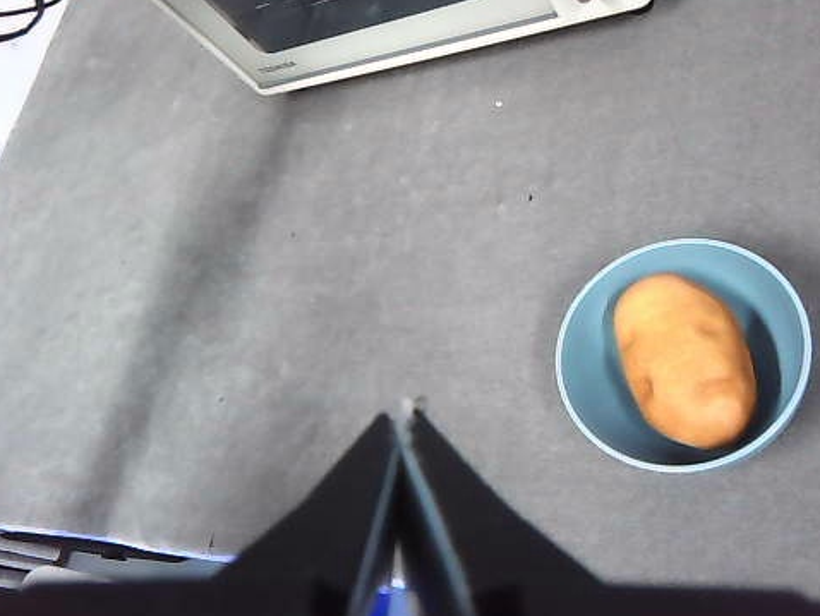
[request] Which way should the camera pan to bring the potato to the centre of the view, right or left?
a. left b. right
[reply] b
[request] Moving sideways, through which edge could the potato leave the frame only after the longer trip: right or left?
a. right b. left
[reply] b
